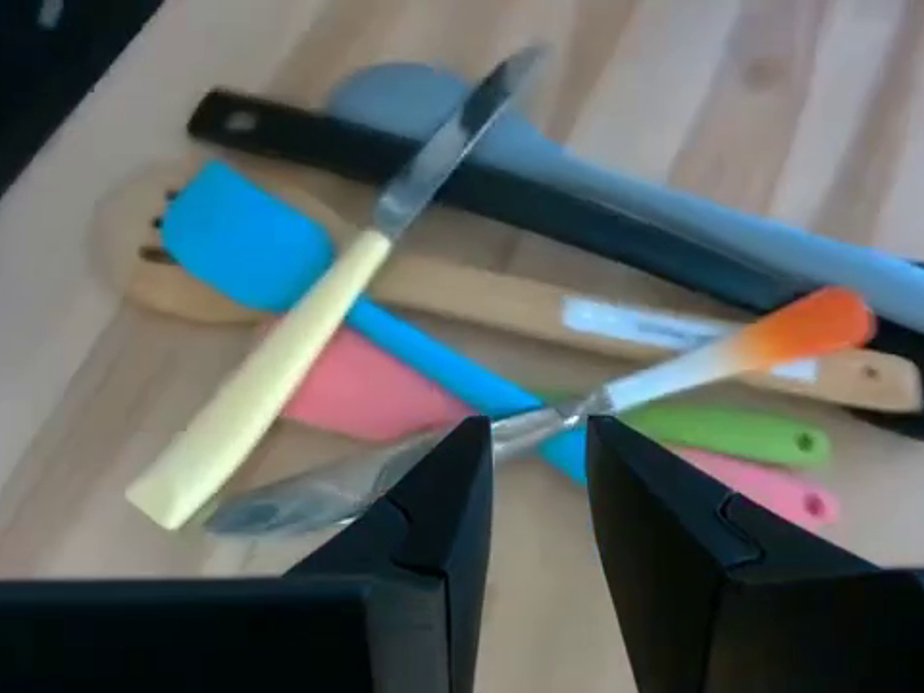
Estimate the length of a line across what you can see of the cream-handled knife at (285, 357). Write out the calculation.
Actual span ≈ 21.8 cm
Edges: (150, 517), (527, 74)
Span in pixels = sqrt((527 - 150)^2 + (517 - 74)^2) = 582 px
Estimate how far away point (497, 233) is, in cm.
24.3
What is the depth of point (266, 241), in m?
0.207
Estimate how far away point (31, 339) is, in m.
0.219
